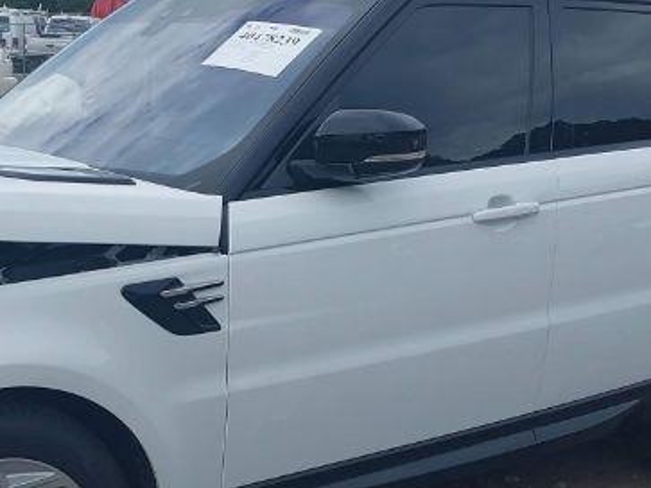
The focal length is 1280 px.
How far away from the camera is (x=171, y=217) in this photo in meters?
3.32

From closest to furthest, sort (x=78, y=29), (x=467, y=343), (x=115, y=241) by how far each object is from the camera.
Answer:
(x=115, y=241) → (x=467, y=343) → (x=78, y=29)

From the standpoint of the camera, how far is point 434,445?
4.04m

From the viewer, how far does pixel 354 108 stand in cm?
381

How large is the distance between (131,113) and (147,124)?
0.40ft

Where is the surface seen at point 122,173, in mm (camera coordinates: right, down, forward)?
(-589, -207, 3694)

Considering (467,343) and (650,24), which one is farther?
(650,24)

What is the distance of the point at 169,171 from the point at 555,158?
1.39 m

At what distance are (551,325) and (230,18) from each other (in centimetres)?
145

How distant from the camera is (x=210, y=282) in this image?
11.0 feet

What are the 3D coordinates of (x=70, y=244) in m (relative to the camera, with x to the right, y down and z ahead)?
(-0.63, 0.00, 3.13)

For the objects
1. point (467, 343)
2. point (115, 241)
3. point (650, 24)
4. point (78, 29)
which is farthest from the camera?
point (78, 29)

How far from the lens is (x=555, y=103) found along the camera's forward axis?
4403mm

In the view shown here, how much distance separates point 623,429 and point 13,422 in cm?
260

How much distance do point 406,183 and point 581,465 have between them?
6.69ft

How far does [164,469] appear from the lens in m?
3.34

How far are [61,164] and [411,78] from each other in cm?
110

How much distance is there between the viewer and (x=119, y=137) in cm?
392

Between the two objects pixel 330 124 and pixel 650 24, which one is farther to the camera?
pixel 650 24

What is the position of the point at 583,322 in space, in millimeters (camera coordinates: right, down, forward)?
(858, 265, 4384)

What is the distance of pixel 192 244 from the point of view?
335 cm

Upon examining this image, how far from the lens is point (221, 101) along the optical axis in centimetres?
383

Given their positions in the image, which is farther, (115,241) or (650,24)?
(650,24)
